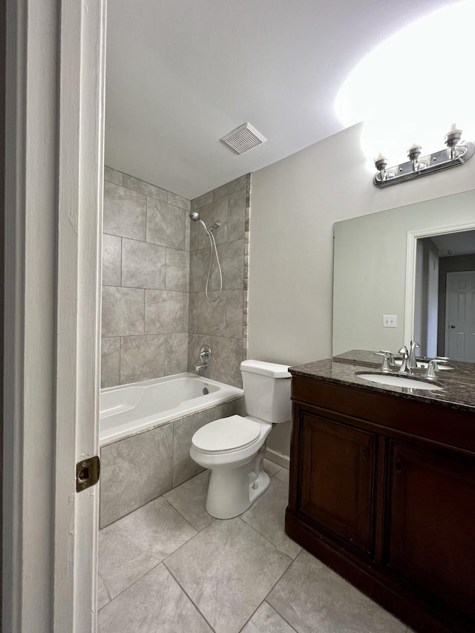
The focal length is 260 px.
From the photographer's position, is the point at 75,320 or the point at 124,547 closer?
the point at 75,320

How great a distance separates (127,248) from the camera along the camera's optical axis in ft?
7.98

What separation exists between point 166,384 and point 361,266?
205 cm

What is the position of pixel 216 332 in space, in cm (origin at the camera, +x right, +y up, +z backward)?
(-21, -16, -263)

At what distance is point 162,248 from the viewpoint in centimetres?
269

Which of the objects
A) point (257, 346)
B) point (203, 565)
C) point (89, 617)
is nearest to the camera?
point (89, 617)

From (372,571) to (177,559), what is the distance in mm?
887

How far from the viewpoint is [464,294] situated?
1353 mm

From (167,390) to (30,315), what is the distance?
241 cm

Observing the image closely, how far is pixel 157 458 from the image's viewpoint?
1700mm

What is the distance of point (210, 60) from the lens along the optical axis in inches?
51.7

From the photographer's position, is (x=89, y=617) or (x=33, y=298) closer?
(x=33, y=298)

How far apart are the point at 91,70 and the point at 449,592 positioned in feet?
6.00

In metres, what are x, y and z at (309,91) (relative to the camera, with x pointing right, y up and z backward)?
(0.40, 1.25, -1.46)

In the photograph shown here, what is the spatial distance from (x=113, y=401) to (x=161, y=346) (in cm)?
67

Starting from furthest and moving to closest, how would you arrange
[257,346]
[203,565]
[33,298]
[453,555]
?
[257,346] → [203,565] → [453,555] → [33,298]

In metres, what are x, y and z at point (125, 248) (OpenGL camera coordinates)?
(-1.03, 0.62, -2.42)

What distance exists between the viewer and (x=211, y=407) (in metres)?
2.03

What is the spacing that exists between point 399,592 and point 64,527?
1362mm

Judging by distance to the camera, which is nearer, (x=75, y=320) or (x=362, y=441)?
(x=75, y=320)

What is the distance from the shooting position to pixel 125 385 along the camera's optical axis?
246cm

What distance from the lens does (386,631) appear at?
101 cm

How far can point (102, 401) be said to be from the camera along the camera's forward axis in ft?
7.39
